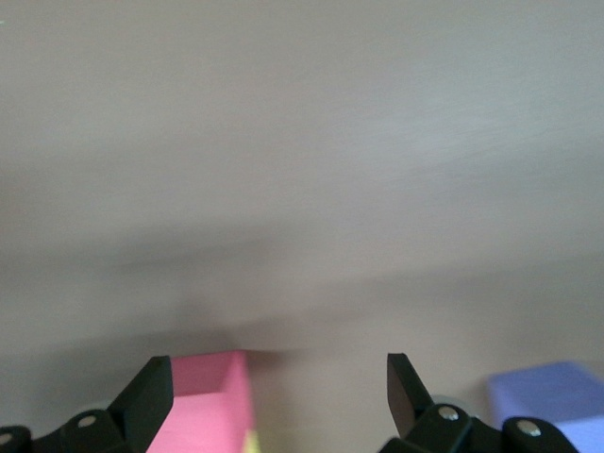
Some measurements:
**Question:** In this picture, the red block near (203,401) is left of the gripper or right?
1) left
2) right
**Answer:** 1

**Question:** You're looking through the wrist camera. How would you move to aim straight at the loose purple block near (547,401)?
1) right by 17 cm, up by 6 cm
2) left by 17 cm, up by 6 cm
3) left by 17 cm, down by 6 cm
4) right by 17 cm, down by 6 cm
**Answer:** 4

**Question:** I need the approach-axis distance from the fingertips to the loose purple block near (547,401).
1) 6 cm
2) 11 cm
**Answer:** 1

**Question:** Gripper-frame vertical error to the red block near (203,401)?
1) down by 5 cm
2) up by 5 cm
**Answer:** 1

